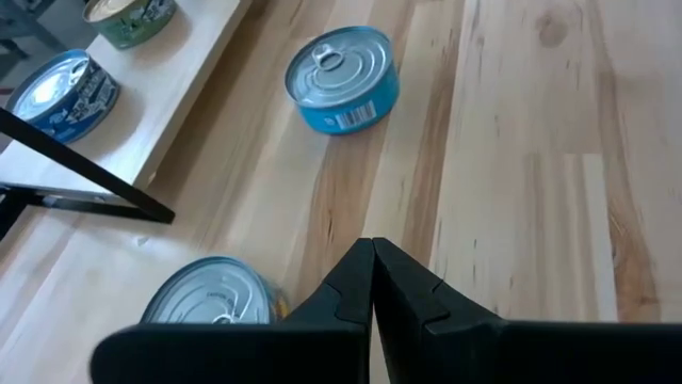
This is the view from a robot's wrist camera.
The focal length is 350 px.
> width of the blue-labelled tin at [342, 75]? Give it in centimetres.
8.0 centimetres.
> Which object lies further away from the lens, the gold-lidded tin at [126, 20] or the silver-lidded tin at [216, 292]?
The gold-lidded tin.
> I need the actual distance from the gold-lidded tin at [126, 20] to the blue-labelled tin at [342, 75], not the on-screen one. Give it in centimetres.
24.3 centimetres.
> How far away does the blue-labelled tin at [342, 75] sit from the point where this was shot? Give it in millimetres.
252 millimetres.
